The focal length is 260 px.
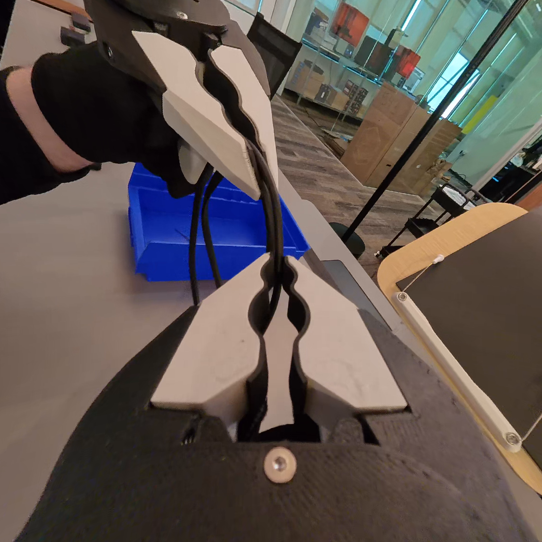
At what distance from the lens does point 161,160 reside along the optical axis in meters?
0.204

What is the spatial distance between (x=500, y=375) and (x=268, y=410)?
29.7 cm

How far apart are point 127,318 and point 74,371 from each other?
92 millimetres

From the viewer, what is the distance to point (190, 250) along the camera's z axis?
235 mm

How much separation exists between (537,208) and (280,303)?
0.428 meters

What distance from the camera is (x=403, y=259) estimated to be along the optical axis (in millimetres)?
415

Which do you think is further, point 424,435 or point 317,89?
point 317,89

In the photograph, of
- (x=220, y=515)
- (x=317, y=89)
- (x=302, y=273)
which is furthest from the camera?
(x=317, y=89)

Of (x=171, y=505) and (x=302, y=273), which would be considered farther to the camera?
(x=302, y=273)

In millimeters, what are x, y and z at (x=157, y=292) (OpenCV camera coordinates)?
(-187, 37, 437)

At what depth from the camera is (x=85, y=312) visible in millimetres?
372

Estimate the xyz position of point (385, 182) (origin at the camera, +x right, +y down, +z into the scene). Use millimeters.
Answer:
(769, -583, 1779)

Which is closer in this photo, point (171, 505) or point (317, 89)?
point (171, 505)

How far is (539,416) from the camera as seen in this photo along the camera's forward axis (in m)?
0.272

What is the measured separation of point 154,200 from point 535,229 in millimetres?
644

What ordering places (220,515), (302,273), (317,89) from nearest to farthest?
1. (220,515)
2. (302,273)
3. (317,89)

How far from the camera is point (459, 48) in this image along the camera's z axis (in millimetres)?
4355

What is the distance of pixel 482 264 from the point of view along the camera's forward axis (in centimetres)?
37.0

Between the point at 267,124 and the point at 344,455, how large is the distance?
0.157m

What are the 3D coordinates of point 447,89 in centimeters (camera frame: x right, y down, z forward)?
(280.3, -286.0, 427.0)

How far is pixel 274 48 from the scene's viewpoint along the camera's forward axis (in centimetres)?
141.3

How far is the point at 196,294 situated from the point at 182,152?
5.73 inches

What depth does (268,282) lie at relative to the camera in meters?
0.117
